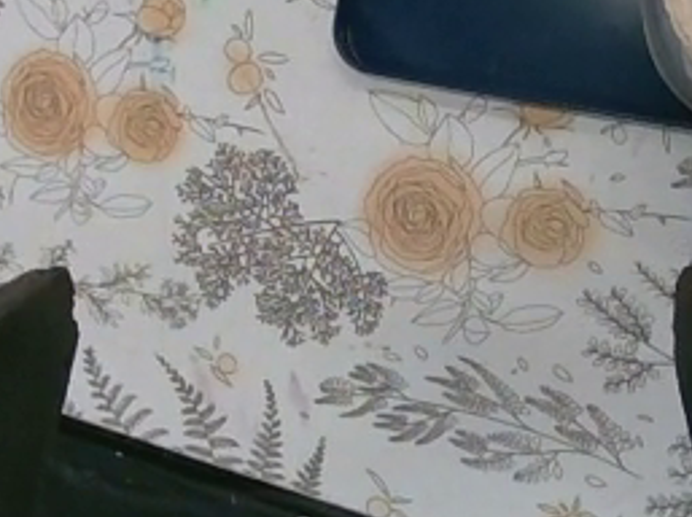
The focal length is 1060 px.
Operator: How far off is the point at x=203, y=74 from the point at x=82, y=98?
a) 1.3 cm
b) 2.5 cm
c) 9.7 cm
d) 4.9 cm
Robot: d) 4.9 cm
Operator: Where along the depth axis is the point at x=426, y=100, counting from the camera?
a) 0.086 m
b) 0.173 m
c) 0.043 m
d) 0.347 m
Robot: d) 0.347 m
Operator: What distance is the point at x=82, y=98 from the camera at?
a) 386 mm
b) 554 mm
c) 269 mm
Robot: a) 386 mm
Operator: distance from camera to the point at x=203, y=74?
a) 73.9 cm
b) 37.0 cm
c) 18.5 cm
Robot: b) 37.0 cm
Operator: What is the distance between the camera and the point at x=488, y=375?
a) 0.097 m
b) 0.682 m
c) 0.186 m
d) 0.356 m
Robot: d) 0.356 m
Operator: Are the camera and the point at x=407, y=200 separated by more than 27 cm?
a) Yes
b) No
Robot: a) Yes
